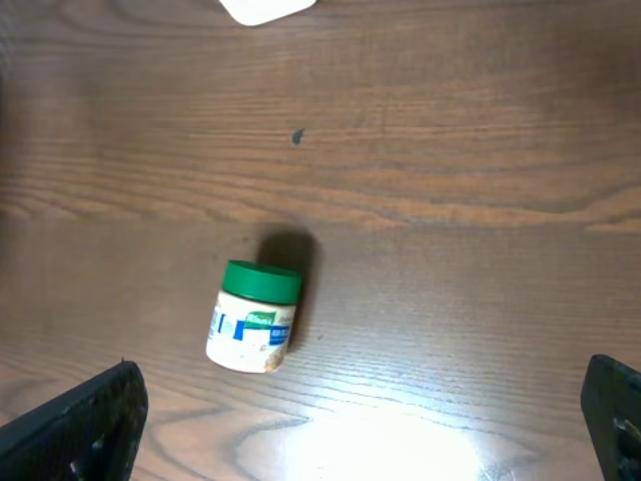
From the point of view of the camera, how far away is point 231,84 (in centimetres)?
45.1

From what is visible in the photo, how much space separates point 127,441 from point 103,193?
1.520 feet

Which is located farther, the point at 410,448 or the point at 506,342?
the point at 410,448

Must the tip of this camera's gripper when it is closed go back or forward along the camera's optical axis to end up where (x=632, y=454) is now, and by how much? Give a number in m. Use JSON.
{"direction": "back", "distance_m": 0.020}

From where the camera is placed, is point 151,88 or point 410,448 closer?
point 410,448

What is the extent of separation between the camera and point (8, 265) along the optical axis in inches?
21.43

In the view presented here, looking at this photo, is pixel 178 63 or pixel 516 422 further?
pixel 178 63

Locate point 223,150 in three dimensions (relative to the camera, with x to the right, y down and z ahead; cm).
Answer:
(-9.7, -9.2, 44.9)

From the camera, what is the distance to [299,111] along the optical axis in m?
0.422

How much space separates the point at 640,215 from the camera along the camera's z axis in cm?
31.3

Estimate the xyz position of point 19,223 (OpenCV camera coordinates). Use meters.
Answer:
(-0.356, -0.020, 0.543)

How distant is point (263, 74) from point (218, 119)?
6.6cm

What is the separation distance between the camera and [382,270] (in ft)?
1.256

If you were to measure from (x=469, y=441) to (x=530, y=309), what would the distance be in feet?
0.394

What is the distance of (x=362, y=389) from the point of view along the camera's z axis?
0.382 meters

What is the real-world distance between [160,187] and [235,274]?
0.172 metres

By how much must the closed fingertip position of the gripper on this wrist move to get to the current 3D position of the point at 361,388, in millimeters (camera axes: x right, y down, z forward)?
(29, 96, 288)

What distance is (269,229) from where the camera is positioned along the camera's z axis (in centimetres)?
42.5

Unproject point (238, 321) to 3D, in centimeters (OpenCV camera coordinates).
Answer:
(-6.5, 6.5, 35.4)

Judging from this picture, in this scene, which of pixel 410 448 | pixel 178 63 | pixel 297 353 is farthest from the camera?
pixel 178 63

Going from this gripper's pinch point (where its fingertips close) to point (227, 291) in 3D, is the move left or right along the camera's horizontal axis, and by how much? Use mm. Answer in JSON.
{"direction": "left", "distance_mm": 83}

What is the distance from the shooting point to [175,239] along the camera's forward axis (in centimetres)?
46.2

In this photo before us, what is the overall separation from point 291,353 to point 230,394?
0.078m

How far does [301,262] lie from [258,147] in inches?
4.84

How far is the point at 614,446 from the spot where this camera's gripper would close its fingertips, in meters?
0.051

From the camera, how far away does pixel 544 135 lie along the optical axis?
1.119 ft

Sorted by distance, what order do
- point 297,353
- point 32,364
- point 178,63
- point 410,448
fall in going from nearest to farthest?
1. point 410,448
2. point 297,353
3. point 178,63
4. point 32,364
